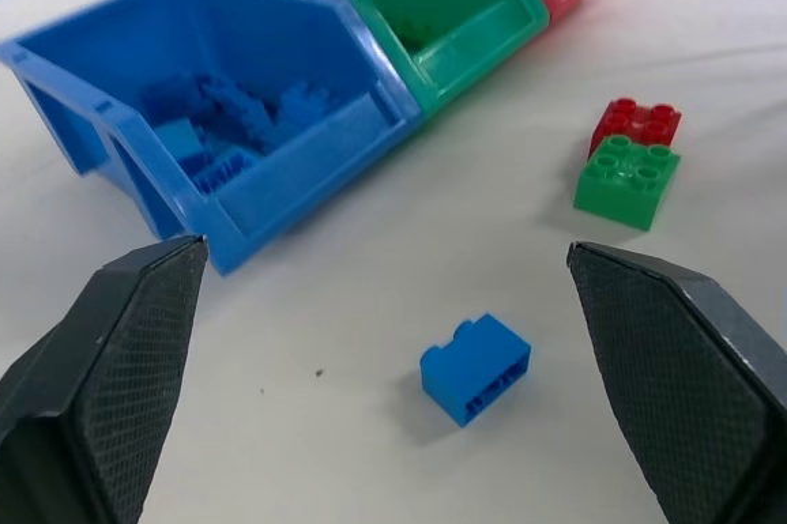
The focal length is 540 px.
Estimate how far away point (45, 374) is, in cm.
6.1
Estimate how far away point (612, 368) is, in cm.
8.7
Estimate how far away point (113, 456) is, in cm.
6.4
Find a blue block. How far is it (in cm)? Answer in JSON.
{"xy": [477, 369], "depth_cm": 17.3}
